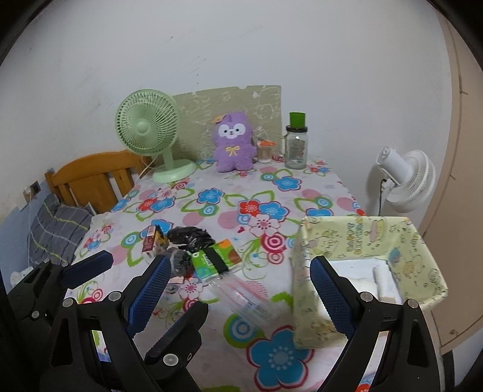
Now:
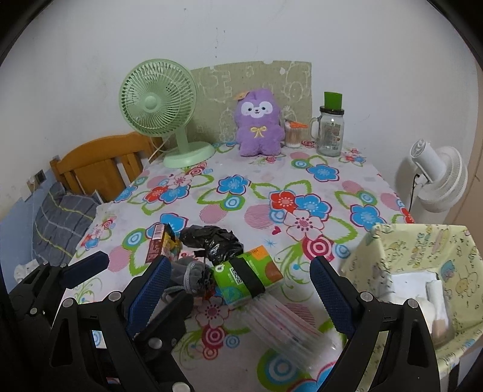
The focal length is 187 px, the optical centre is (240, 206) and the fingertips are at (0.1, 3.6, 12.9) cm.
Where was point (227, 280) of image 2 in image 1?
[201, 262]
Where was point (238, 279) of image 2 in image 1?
[209, 261]
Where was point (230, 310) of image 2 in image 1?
[204, 285]
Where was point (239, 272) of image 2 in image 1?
[210, 257]
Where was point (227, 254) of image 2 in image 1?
[202, 245]
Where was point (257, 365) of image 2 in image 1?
[223, 325]
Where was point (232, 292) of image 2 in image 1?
[204, 271]
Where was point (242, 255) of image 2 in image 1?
[212, 245]
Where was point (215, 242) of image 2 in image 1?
[193, 237]
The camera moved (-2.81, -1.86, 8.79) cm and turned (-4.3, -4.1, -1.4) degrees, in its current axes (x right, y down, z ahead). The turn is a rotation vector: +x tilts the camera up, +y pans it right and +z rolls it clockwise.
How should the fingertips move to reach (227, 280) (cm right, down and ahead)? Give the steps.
Match in image 1: (201, 262)
Lens distortion: small
Without the rotation = (201, 262) rotated by (4.3, 4.1, 1.4) degrees = (214, 246)
Disparity in y = 246 − 280 = -34 px
Pixels from centre = 246 − 206 = 40 px
Depth = (focal length × move down − pixels from centre × move ahead) ÷ disparity = (187 × (-1.86) − 40 × 8.79) ÷ (-34) = (-347.82 − 351.6) ÷ (-34) = -699.42 ÷ (-34) = 20.6 cm
Right of the camera ≈ -1.4 cm
Down from the camera ≈ 8.6 cm
From the fingertips = (right, down, depth) − fingertips = (-1.4, 8.6, 20.6) − (0.1, 3.6, 12.9) = (-1.5, 5.0, 7.7) cm
Between the fingers? no
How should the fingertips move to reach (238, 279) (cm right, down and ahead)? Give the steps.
Match in image 1: (209, 261)
Lens distortion: small
Without the rotation = (209, 261) rotated by (4.3, 4.1, 1.4) degrees = (222, 245)
Disparity in y = 245 − 279 = -34 px
Pixels from centre = 245 − 206 = 39 px
Depth = (focal length × move down − pixels from centre × move ahead) ÷ disparity = (187 × (-1.86) − 39 × 8.79) ÷ (-34) = (-347.82 − 342.81) ÷ (-34) = -690.63 ÷ (-34) = 20.3 cm
Right of the camera ≈ -0.1 cm
Down from the camera ≈ 8.3 cm
From the fingertips = (right, down, depth) − fingertips = (-0.1, 8.3, 20.3) − (0.1, 3.6, 12.9) = (-0.2, 4.7, 7.4) cm
Between the fingers? no
